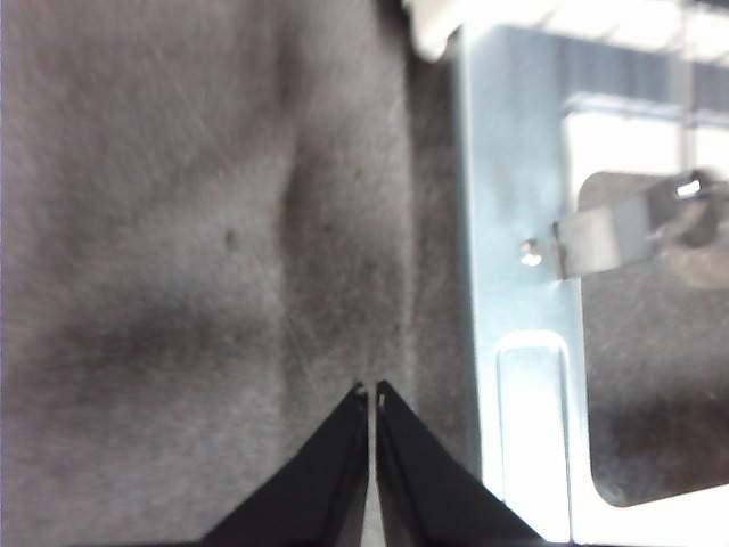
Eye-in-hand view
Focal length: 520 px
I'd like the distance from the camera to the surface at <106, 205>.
Around 130 mm
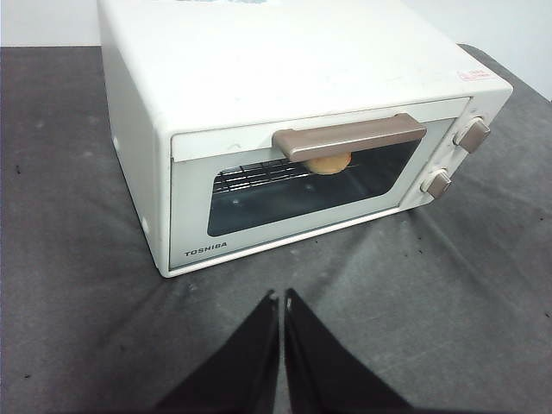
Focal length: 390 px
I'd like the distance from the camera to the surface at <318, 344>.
Around 85 mm
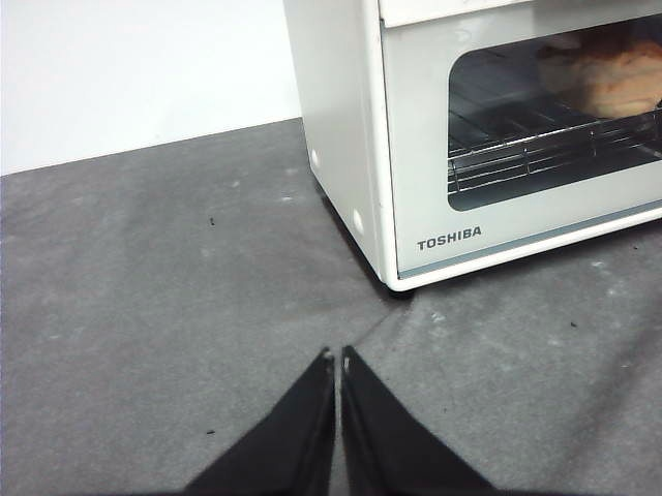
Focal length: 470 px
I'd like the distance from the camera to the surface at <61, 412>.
Around 269 mm
